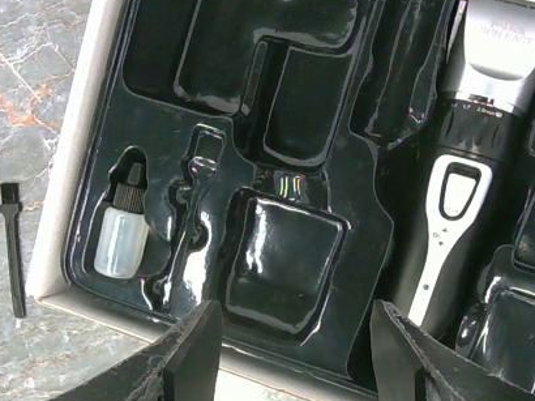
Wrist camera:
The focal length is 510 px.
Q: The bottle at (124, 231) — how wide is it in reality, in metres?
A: 0.02 metres
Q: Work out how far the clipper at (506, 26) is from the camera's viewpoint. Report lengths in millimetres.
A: 209 millimetres
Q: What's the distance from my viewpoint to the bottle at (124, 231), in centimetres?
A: 23 centimetres
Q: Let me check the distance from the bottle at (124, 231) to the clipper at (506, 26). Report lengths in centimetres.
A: 19 centimetres
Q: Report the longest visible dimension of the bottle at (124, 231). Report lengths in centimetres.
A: 5 centimetres
